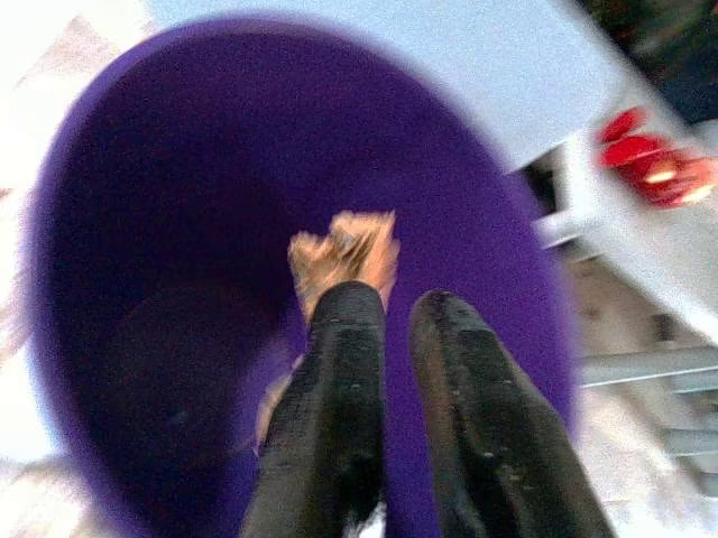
With the spot at pixel [514, 368] as zero, what's the depth of the spot at pixel [542, 274]?
0.221 m
the spot at pixel [64, 434] further from lens than the spot at pixel [71, 58]
no
Looking at this photo, what's the depth of the spot at pixel [75, 156]?
0.151 m
What distance is there between the spot at pixel [116, 21] and the spot at pixel [542, 274]?
0.920 m
Quick check: how far is the spot at pixel [64, 434] from the spot at pixel [75, 156]?
0.088 m
